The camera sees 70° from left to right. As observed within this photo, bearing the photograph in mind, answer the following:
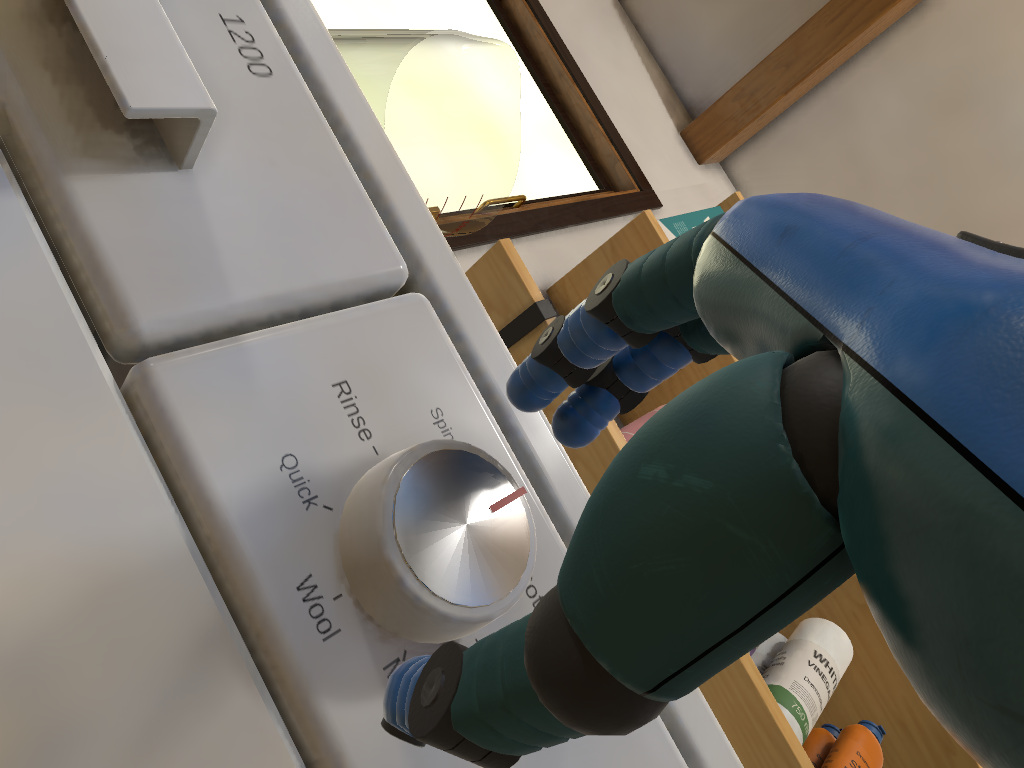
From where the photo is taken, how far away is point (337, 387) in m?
0.206

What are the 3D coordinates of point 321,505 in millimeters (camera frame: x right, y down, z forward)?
(-49, 31, 188)

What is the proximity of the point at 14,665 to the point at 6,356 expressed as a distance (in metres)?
0.066

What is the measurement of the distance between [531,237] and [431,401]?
111.4cm

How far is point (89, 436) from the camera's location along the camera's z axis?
16.6 cm

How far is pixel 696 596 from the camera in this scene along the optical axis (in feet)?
0.280

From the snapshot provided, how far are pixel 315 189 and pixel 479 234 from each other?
38.88 inches

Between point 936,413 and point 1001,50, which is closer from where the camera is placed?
point 936,413

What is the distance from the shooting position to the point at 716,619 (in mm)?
86

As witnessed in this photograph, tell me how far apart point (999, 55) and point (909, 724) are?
1314 mm

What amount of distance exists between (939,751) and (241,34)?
1.225 meters

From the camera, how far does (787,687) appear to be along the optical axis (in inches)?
33.95

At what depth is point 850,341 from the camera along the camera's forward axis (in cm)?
8.0

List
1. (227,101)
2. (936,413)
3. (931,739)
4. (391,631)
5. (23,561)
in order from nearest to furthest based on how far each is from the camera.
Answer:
(936,413) < (23,561) < (391,631) < (227,101) < (931,739)

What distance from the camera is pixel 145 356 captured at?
0.618ft

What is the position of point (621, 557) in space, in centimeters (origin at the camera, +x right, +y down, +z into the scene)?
(1.4, 2.1, 9.0)

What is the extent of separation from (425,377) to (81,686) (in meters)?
0.118

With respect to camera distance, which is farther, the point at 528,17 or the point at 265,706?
the point at 528,17

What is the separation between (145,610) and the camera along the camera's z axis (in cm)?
15.7

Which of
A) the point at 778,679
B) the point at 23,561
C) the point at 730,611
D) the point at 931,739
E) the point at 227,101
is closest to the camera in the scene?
the point at 730,611

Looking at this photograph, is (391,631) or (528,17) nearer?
(391,631)

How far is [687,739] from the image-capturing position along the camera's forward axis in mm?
231

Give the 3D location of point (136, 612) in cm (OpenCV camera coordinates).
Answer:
(-8.1, 4.9, 15.6)
